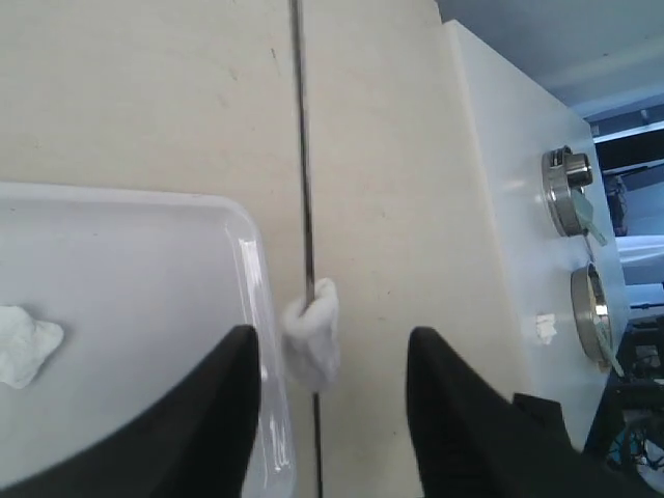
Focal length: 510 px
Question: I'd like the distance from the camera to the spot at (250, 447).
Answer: 11.0 cm

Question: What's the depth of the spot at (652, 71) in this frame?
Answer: 155.2 cm

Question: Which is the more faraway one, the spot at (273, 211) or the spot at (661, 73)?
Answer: the spot at (661, 73)

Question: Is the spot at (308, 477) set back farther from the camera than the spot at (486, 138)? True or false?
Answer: false

